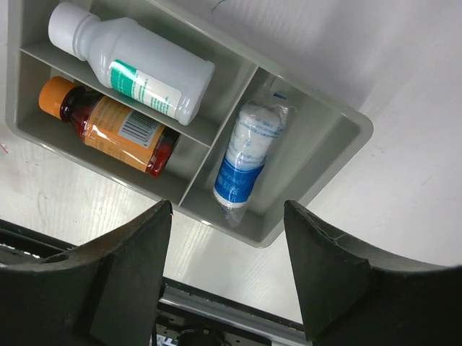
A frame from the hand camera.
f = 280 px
1. So is the white bottle located at (133, 61) left of the fingers, or right of them?
Left
2. Sideways distance, fingertips to the small grey tray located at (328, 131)? In mm, please.
Right by 78 mm
3. I want to know how far the white bottle located at (133, 61) is from the camera. In mm, please.
About 166 mm
